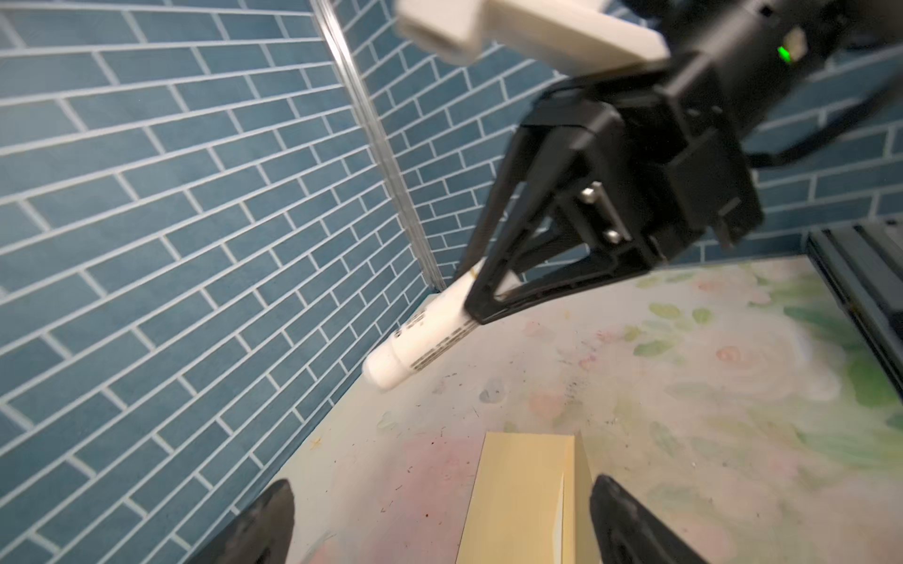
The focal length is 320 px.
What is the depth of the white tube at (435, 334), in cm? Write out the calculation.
Real size: about 2.4 cm
Edge pixels: (417, 312), (448, 349)
Size in pixels = sqrt((448 - 417)^2 + (349 - 312)^2) = 48 px
Depth = focal length * real size / size in pixels = 320 * 2.4 / 48 = 16.0 cm
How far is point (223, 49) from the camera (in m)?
0.52
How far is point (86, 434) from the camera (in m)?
0.38
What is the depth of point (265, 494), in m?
0.09
